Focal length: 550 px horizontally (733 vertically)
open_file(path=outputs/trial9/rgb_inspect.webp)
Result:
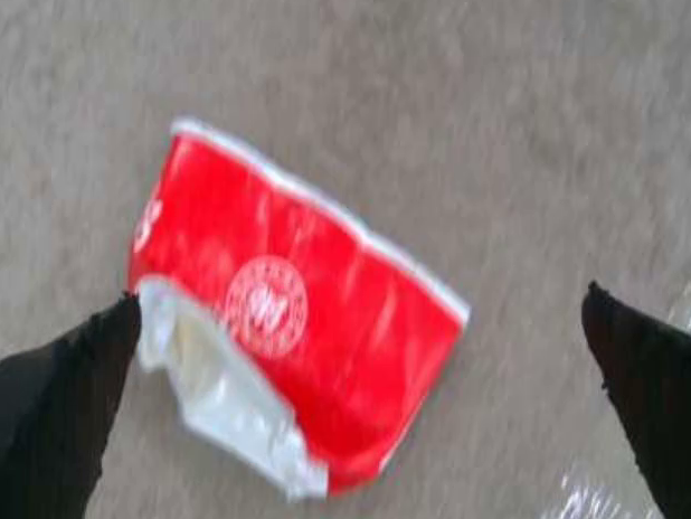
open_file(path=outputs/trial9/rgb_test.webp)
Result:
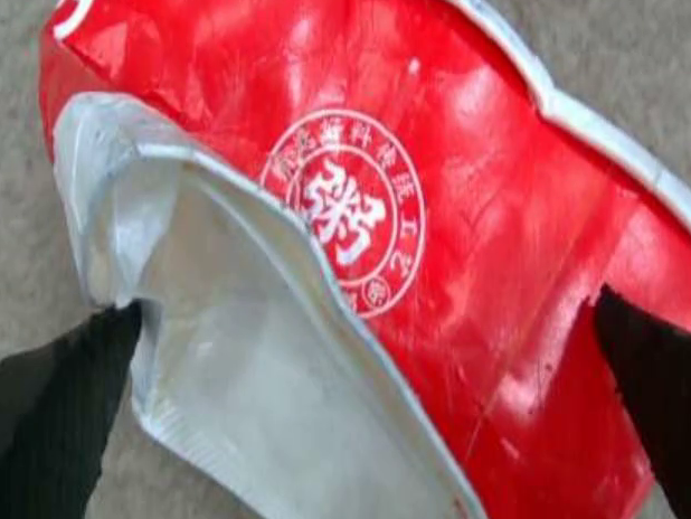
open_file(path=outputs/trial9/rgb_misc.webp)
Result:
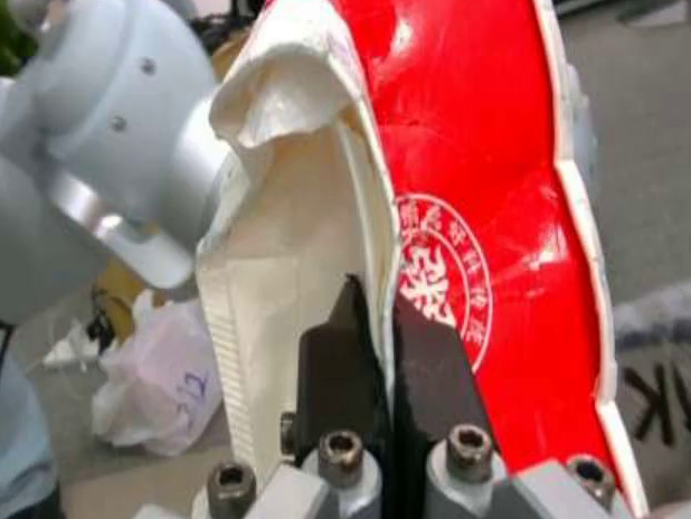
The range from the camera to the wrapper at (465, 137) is 6.3 inches.
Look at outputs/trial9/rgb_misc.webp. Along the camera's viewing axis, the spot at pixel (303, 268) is 5.8 inches out.
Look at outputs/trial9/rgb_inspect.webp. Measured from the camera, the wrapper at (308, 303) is 9.8 inches away.
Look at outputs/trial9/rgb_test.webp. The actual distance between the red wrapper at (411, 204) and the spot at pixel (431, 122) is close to 0.6 inches.
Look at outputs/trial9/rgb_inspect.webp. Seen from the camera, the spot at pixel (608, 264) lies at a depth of 10.6 inches.
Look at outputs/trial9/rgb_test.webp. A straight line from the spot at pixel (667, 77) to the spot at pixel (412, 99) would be 2.4 inches long.
